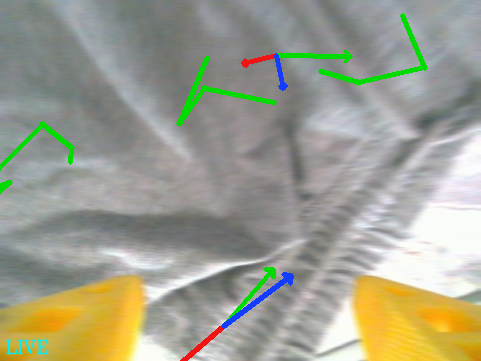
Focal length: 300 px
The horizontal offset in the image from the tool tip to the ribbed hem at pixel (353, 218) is 67 millimeters to the right.
